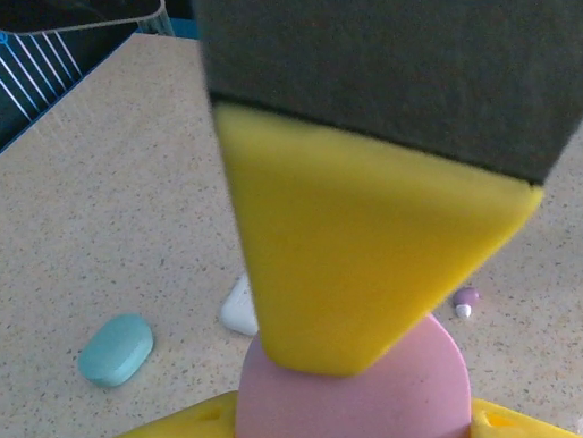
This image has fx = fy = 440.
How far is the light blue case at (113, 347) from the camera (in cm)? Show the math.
Actual size ≈ 4.4 cm
Endpoints: (96, 332), (137, 368)
Apparent size = sqrt((137 - 96)^2 + (368 - 332)^2) = 55 px
Depth = focal length * actual size / apparent size = 440 * 4.4 / 55 = 35.2 cm
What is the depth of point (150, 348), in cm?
36.1
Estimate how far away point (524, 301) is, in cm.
37.7
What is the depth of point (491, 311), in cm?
37.2
